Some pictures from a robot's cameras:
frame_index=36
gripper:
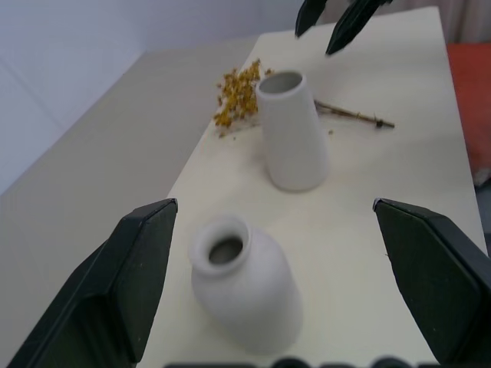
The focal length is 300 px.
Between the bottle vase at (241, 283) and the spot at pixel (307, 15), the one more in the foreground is the bottle vase at (241, 283).
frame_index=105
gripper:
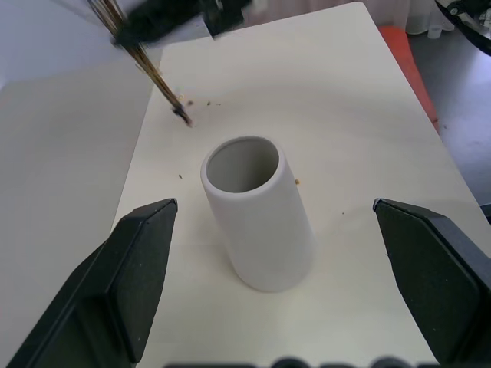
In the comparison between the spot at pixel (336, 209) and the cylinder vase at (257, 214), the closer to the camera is the cylinder vase at (257, 214).
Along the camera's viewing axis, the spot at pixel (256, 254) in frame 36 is 201 mm out.
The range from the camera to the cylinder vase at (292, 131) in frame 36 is 327 mm.
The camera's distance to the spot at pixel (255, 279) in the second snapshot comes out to 263 mm.
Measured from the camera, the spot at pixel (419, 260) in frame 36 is 77 mm away.
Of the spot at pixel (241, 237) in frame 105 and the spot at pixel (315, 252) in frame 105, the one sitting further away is the spot at pixel (315, 252) in frame 105.
